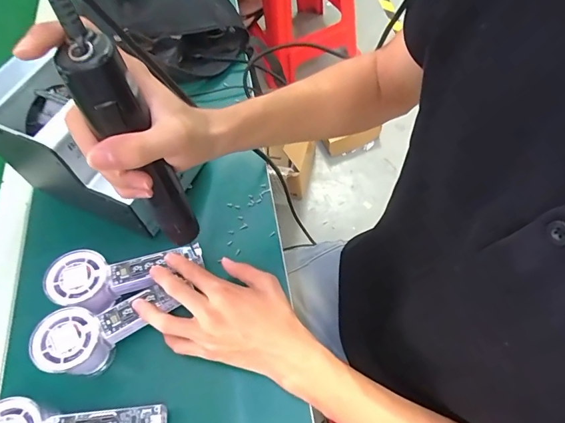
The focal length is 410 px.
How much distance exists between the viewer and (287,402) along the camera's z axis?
0.425 metres

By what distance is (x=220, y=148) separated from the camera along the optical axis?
1.118 ft

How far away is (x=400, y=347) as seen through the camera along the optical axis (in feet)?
1.270

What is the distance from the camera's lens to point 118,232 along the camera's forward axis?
1.669ft

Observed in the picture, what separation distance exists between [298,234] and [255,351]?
0.884m

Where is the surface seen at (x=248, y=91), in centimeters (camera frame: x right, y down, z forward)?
(-4.9, -17.6, 60.1)

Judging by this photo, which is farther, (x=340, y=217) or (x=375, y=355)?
(x=340, y=217)

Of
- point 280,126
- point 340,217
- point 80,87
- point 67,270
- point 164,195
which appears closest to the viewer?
point 80,87

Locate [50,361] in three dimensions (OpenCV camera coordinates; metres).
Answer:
(-0.206, 0.133, 0.372)

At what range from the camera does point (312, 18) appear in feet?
6.003

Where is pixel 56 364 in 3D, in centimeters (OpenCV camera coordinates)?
(-20.0, 13.5, 37.1)

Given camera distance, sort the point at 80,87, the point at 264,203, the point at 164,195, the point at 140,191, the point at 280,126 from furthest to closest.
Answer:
1. the point at 264,203
2. the point at 280,126
3. the point at 164,195
4. the point at 140,191
5. the point at 80,87

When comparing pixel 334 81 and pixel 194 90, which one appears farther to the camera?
pixel 194 90

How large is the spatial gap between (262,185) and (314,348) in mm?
220

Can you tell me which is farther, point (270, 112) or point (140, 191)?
point (270, 112)

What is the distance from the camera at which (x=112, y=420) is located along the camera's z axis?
14.42 inches

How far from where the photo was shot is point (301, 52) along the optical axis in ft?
4.955

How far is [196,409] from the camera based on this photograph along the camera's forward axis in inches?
16.27

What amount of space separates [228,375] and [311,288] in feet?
0.719

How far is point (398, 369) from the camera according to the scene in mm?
388

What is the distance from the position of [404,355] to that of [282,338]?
0.380 feet

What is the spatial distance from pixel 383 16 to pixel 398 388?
195.8cm

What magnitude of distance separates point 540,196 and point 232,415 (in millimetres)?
352
